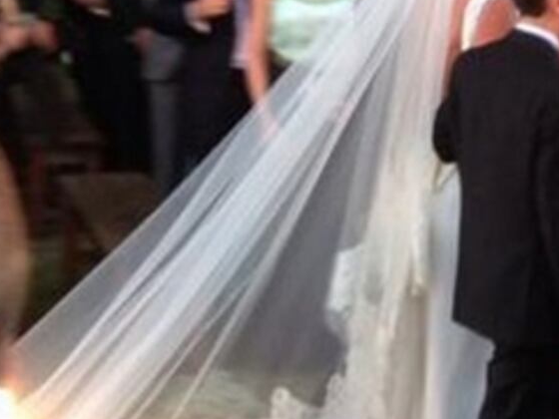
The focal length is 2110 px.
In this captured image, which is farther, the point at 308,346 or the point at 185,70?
the point at 185,70

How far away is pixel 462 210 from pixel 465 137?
0.51 feet

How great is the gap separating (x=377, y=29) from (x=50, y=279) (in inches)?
105

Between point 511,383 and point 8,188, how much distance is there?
9.57 ft

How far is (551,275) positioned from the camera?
13.1ft

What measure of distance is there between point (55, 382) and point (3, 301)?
11.1 feet

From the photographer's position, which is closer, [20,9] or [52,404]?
[52,404]

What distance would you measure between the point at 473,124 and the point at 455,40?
2.07ft

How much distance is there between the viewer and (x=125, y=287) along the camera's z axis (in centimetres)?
472

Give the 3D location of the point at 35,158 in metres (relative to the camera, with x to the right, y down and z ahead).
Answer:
(-0.89, -0.19, 7.77)

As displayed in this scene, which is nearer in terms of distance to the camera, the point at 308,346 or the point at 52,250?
the point at 308,346

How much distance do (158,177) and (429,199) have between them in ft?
7.06

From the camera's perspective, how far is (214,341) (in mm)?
4680

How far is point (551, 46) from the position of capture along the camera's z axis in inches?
157

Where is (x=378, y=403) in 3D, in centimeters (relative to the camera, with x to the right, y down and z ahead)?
(21, 41, 451)

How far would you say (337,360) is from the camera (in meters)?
4.67

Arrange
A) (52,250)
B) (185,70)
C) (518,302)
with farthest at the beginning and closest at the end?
1. (52,250)
2. (185,70)
3. (518,302)

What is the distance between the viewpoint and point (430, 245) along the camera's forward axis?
4.41 meters

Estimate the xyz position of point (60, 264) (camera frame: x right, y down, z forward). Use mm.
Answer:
(-746, 189, 7265)

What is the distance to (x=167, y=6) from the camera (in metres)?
6.19

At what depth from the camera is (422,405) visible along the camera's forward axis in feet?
14.8

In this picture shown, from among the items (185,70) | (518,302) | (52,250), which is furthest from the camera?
(52,250)

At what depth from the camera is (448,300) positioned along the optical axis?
442 centimetres
